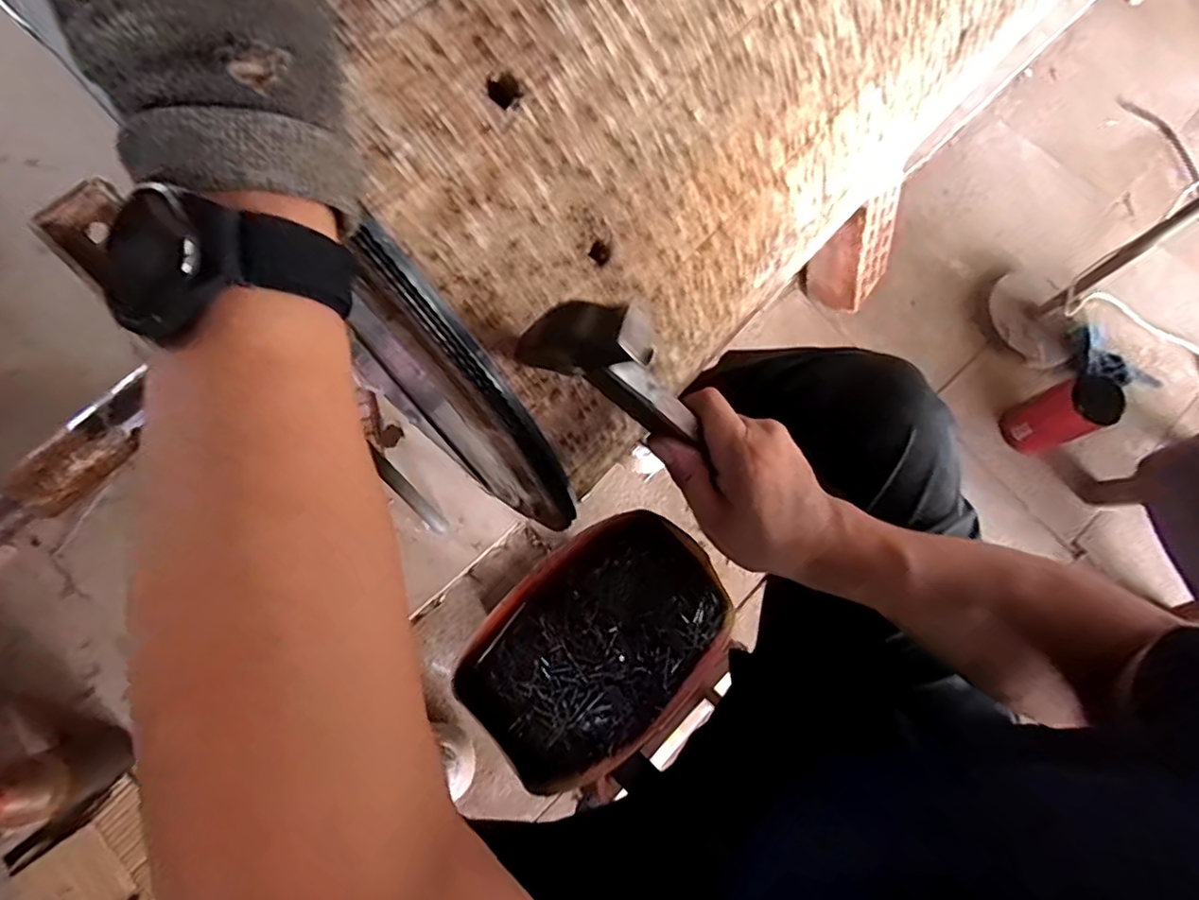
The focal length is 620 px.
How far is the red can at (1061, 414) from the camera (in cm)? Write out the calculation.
Edges: (1002, 437), (1123, 389)
Physical span ≈ 19.5 cm
Span in pixels = √((1123 − 1002)² + (437 − 389)²) = 130 px
Depth = focal length × physical span / span in pixels = 620 × 19.5 / 130 = 93.0 cm
